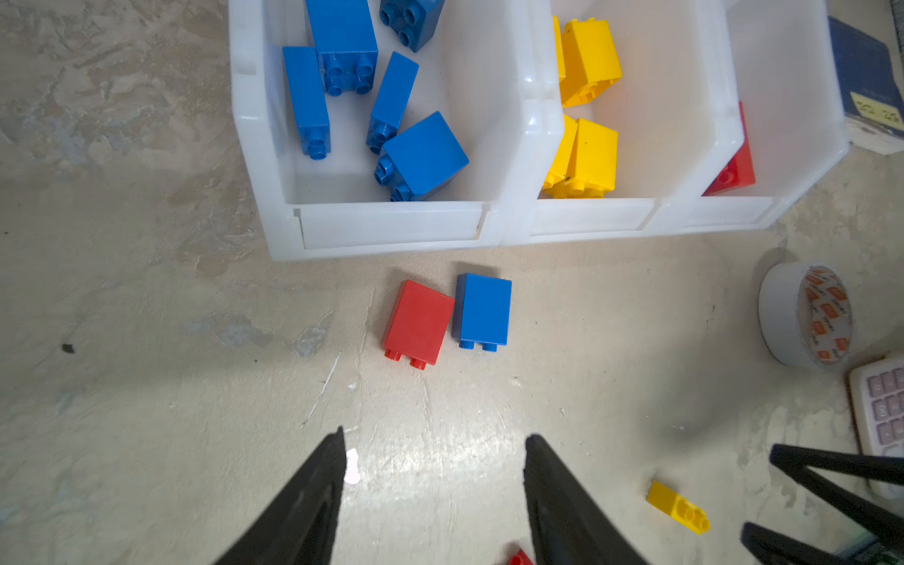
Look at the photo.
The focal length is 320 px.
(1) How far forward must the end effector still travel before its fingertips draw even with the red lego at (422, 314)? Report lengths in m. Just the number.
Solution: 0.093
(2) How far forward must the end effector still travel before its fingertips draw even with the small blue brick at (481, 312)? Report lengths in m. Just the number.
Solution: 0.102
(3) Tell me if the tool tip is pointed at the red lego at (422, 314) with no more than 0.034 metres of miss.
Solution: Yes
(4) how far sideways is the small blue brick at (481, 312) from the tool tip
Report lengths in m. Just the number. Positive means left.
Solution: -0.029
